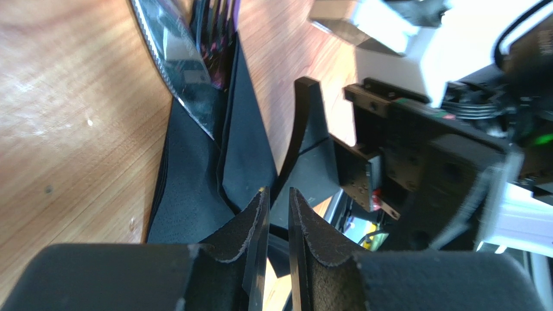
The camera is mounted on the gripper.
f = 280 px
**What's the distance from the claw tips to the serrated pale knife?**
0.079 metres

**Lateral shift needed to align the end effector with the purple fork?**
left: 0.032 metres

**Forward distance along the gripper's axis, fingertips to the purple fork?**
0.057 metres

